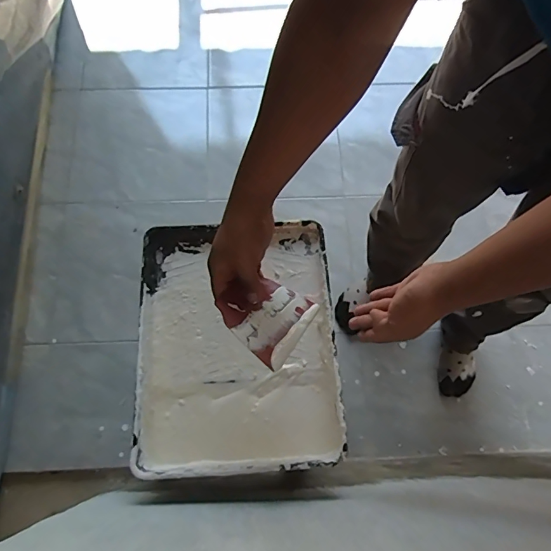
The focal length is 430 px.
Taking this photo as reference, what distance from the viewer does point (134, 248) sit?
3.782 ft

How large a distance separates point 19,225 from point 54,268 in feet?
0.439

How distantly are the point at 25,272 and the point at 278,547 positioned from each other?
0.989m

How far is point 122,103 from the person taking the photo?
131.0cm

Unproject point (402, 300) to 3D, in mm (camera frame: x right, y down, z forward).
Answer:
(135, 27, 457)

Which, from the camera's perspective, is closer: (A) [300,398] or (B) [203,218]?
(A) [300,398]

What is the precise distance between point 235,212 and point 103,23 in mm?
1298

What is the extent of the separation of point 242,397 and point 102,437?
0.562 m

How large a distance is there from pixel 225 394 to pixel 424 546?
342 millimetres

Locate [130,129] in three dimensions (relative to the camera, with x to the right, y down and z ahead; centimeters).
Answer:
(-43.5, -43.9, 128.4)

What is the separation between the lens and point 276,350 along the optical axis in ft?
1.598

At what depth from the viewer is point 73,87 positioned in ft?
4.249

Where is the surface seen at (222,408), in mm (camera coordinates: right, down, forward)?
(-77, 192, 618)

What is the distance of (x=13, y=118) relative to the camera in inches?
41.10

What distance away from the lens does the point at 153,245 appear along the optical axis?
65.6 centimetres

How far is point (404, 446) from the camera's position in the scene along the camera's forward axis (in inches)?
39.95

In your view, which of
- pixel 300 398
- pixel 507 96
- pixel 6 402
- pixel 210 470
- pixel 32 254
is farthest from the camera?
pixel 32 254

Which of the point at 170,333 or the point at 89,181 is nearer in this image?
the point at 170,333

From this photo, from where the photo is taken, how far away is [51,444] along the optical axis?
3.323ft

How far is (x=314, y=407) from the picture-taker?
61.7cm

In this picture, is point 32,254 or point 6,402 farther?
point 32,254

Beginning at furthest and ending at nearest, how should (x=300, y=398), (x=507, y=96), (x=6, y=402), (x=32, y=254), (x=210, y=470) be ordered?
(x=32, y=254) → (x=6, y=402) → (x=300, y=398) → (x=210, y=470) → (x=507, y=96)

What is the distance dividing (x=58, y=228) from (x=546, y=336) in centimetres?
130.9
